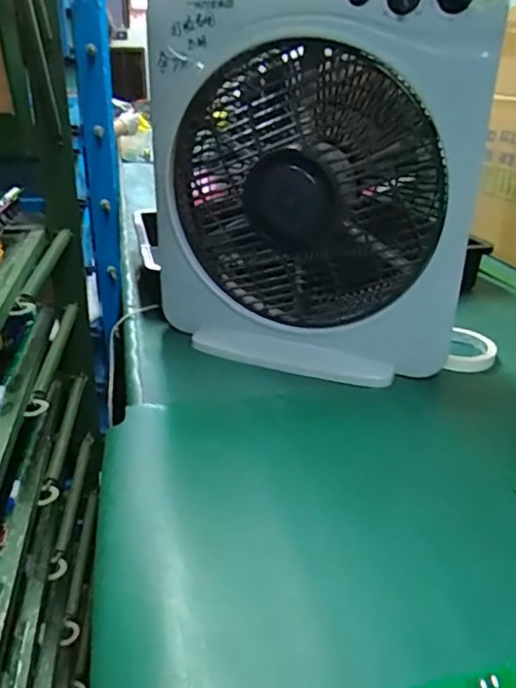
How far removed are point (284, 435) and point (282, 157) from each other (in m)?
0.294

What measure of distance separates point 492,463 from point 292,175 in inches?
13.80

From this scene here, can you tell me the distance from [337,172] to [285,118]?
0.080 metres

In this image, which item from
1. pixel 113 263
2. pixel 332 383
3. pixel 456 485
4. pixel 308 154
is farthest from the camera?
pixel 113 263

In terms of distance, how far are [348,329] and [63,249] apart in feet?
1.443

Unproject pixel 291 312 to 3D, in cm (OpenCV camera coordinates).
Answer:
(4.1, -3.9, 70.2)

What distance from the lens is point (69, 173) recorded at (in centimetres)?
80.2

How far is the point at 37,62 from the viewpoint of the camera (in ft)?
2.271

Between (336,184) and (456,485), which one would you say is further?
(336,184)

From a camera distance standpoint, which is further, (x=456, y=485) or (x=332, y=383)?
(x=332, y=383)

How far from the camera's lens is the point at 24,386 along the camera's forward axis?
64.8 centimetres

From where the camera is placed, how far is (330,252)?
64.6cm

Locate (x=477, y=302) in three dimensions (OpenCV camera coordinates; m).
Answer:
(0.364, -0.069, 0.954)

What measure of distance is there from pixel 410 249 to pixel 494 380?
198 millimetres

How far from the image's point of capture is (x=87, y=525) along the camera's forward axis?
3.309ft

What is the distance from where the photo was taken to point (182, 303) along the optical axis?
0.773 meters

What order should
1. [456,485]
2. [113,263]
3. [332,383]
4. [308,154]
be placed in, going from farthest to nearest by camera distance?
[113,263] > [332,383] > [308,154] > [456,485]

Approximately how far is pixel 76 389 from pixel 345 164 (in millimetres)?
569

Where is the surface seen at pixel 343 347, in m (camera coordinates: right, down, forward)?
(0.104, 0.004, 0.698)

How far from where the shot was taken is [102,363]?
1068mm

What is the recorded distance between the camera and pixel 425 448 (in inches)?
22.72

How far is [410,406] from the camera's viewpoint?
637 mm

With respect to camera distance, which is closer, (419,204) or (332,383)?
(419,204)
